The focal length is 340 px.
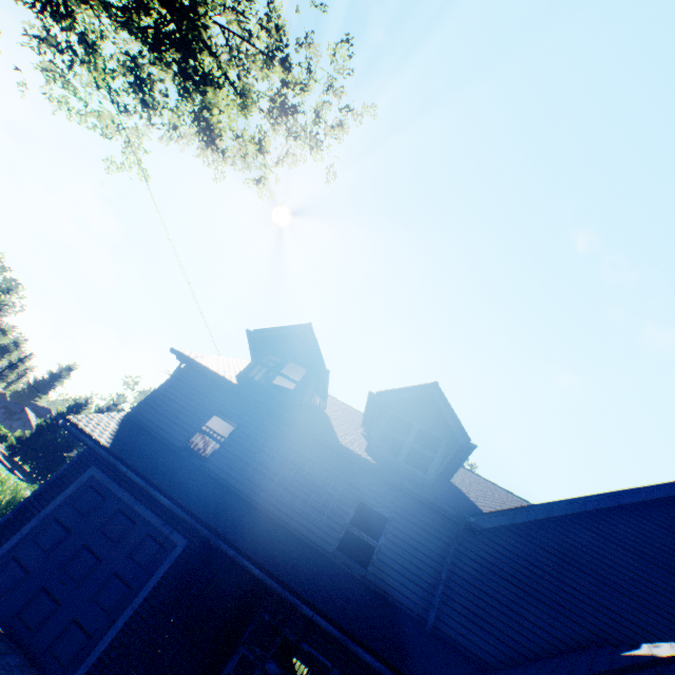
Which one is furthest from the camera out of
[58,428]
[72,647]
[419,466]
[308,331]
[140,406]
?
[58,428]

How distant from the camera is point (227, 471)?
9.21m

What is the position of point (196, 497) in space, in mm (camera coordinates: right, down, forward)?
(-3298, 3743, 7906)

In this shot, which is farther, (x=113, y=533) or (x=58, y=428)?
(x=58, y=428)

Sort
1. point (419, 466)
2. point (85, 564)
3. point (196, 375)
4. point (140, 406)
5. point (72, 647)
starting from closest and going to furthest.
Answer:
point (72, 647)
point (85, 564)
point (140, 406)
point (196, 375)
point (419, 466)

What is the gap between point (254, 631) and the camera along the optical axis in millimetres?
14508

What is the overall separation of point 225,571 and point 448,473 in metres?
7.23

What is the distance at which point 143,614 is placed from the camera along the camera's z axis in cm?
710

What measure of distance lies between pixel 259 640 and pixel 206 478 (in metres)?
10.7

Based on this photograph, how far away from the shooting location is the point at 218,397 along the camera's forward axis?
1080cm

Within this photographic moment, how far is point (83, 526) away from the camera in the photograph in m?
8.15

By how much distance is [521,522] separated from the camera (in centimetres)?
884

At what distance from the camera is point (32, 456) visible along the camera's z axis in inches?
1790

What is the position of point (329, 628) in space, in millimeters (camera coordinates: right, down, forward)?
(-142, 5216, 6059)

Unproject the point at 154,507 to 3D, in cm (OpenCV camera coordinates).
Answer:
(-460, 429, 849)

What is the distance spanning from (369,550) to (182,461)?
914cm

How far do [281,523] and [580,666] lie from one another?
20.1ft

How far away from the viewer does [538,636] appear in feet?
23.9

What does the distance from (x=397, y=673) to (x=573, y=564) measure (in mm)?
5300

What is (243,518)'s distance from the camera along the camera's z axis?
795 centimetres

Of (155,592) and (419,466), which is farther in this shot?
(419,466)

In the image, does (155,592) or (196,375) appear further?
(196,375)

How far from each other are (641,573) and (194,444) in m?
14.4
